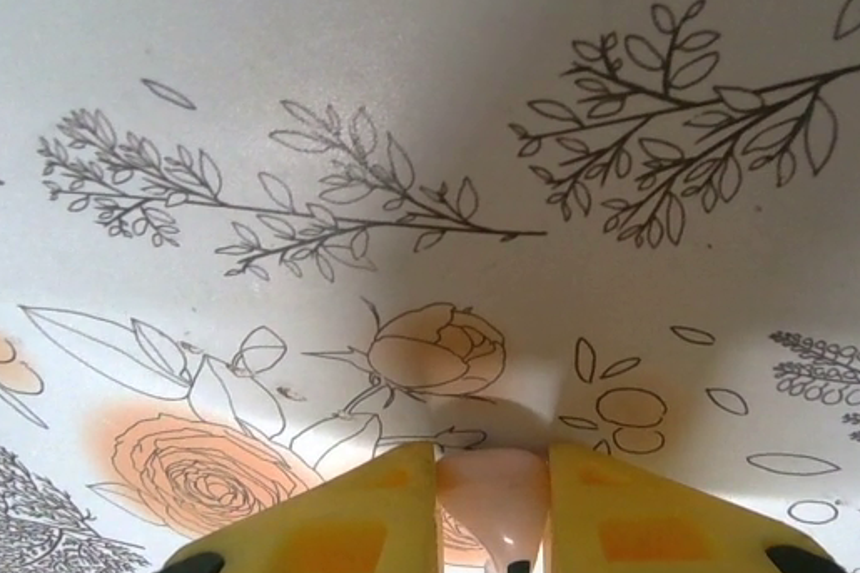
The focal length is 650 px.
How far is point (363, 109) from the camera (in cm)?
6.6
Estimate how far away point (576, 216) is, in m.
0.069
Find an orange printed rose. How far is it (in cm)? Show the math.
Position in the image: (443, 351)
Endpoints: (369, 349), (505, 349)
Apparent size = 505 - 369 = 136 px
Actual size ≈ 1.8 cm
Depth = focal length · actual size / apparent size = 650 · 1.8 / 136 = 8.6 cm
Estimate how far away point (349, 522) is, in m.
0.071
